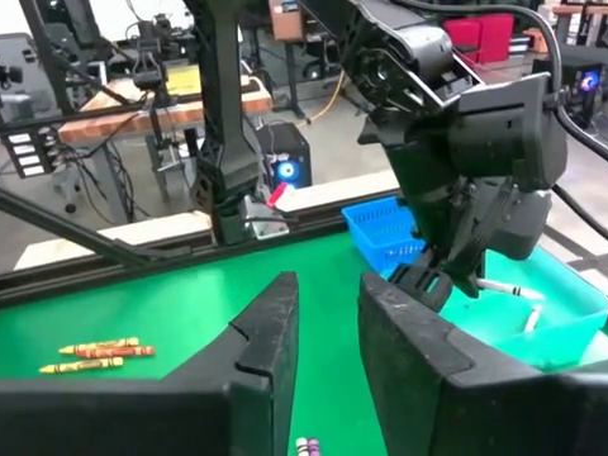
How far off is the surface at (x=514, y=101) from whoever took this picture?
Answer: 27.3 cm
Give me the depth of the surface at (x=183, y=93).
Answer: 154.3 cm
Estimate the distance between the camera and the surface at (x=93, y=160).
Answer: 165.0 cm
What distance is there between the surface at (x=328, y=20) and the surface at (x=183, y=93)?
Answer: 134.2 cm
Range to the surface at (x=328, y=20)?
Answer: 33.6 cm
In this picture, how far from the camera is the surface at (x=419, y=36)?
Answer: 31.0 cm
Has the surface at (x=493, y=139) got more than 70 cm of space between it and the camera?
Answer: No
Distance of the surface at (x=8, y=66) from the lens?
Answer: 178.8 cm
